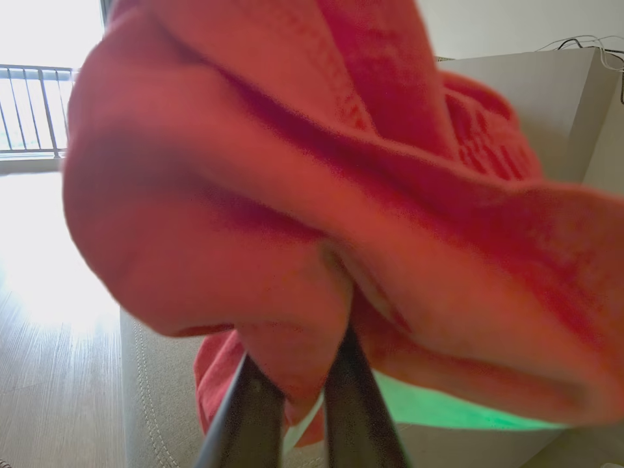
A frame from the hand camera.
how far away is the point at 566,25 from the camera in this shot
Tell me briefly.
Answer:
The point at 566,25 has a depth from the camera of 122.7 centimetres.
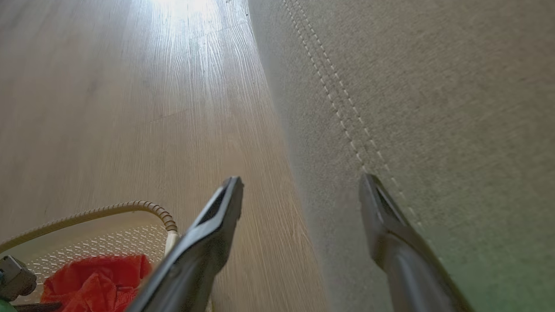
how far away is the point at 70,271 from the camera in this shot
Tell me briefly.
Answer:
The point at 70,271 has a depth from the camera of 41.1 centimetres.
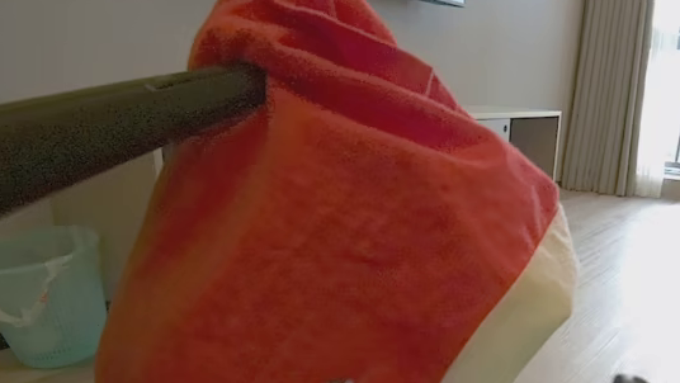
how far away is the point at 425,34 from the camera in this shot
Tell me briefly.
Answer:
The point at 425,34 has a depth from the camera of 247.7 centimetres.
